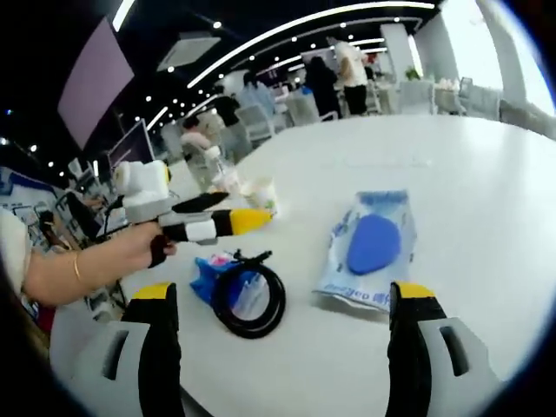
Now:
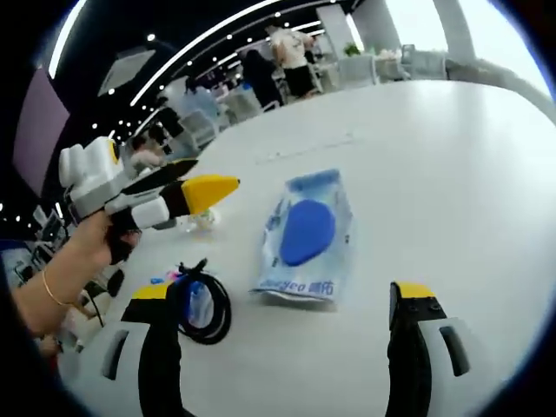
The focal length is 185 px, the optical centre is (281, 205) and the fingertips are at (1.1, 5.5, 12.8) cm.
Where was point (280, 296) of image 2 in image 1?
[344, 301]
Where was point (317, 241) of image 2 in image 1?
[383, 255]
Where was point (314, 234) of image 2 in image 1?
[381, 249]
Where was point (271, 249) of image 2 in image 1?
[337, 255]
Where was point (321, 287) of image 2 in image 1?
[384, 298]
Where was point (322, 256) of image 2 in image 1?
[387, 270]
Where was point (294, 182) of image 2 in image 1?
[364, 196]
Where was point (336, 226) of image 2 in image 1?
[402, 244]
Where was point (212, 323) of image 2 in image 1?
[262, 317]
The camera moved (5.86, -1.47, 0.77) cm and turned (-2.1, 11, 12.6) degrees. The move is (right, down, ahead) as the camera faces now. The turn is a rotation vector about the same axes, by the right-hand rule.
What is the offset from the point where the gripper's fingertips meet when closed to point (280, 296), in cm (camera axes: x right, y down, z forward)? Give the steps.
Same point in image 1: (344, 301)
Lens distortion: too large to triangulate
Estimated depth ≈ 18.6 cm
Right of the camera ≈ -0.1 cm
Down from the camera ≈ 10.0 cm
From the fingertips = (right, down, depth) - fingertips = (-0.1, 10.0, 18.6) - (1.1, 5.5, 12.8) = (-1.2, 4.5, 5.8) cm
Is that point where the fingertips would close? no
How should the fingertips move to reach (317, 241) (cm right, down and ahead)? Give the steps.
Same point in image 1: (383, 255)
Lens distortion: too large to triangulate
Estimated depth ≈ 23.2 cm
Right of the camera = (x - centre x) * depth / focal length = (317 - 281) * 23.2 / 185 = 4.5 cm
Down from the camera = (y - centre y) * depth / focal length = (241 - 205) * 23.2 / 185 = 4.5 cm
From the fingertips = (right, down, depth) - fingertips = (4.5, 4.5, 23.2) - (1.1, 5.5, 12.8) = (3.4, -1.0, 10.4) cm
Is that point where the fingertips would close? no
